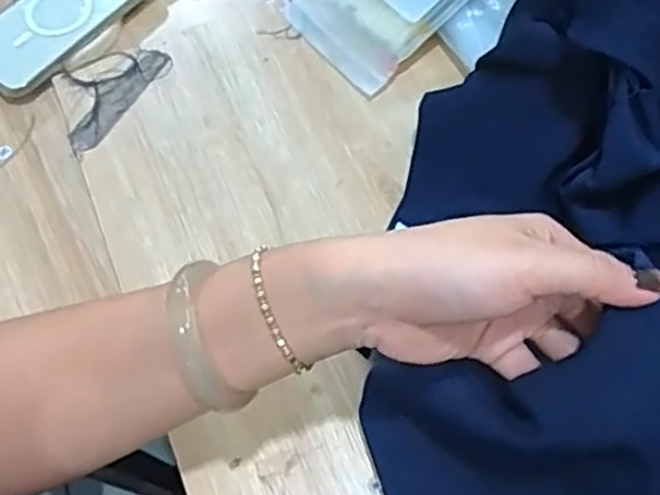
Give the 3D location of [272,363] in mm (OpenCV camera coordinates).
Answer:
(-24, 49, 317)

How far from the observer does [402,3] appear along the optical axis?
532 millimetres

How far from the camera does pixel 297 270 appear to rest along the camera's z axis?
0.301 meters

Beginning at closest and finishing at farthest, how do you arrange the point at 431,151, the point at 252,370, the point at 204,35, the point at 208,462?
the point at 252,370, the point at 208,462, the point at 431,151, the point at 204,35

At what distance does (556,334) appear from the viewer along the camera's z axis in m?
0.324

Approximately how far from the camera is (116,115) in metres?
0.547

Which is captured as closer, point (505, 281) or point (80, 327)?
point (505, 281)

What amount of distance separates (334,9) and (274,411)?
0.304m

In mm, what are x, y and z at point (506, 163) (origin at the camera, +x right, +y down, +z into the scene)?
(115, -55, 460)

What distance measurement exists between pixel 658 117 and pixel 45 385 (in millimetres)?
333

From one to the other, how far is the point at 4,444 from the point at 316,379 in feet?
0.602

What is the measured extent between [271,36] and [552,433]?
39.2cm

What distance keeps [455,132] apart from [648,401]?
24.4 cm

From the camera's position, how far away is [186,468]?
1.436 ft

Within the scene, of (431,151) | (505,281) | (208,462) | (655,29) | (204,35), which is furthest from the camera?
(204,35)

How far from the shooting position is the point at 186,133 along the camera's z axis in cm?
53.5

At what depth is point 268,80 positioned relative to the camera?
1.809 feet

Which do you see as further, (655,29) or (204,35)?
(204,35)

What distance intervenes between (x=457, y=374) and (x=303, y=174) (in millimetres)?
205

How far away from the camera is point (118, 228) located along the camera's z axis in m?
0.502

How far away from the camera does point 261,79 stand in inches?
21.76

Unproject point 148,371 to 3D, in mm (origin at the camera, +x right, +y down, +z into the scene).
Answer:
(-78, 53, 324)

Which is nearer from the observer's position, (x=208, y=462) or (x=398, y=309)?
(x=398, y=309)
